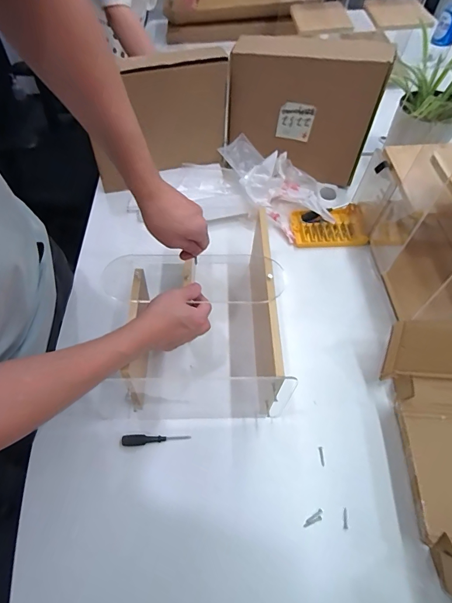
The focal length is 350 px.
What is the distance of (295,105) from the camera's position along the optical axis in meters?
0.836

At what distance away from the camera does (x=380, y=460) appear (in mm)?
554

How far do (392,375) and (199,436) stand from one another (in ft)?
1.147

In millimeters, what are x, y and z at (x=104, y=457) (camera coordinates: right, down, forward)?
(-197, 254, 521)

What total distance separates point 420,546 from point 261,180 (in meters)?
0.712

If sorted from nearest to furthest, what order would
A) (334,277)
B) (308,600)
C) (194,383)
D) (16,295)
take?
(16,295) < (308,600) < (194,383) < (334,277)

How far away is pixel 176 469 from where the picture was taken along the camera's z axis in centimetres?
52.6

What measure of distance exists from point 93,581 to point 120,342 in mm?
349

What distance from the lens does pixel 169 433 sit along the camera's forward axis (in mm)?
546

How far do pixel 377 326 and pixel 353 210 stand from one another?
12.16 inches

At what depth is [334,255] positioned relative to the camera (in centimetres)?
80.9

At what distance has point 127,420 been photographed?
55.1 cm

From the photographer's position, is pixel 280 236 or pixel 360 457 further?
pixel 280 236

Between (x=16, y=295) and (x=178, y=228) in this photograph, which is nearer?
(x=16, y=295)

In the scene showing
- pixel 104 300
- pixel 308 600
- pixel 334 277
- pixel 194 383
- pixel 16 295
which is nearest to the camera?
pixel 16 295

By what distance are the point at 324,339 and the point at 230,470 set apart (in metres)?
0.298

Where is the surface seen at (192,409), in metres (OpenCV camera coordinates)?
(-0.060, 0.188, 0.579)

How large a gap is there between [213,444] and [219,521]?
0.110 metres

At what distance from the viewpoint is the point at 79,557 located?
1.478 feet

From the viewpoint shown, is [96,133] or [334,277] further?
[334,277]

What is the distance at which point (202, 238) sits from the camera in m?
0.500

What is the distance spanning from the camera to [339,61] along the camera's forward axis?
0.759 m

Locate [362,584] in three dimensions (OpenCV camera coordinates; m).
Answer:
(0.176, 0.373, 0.451)
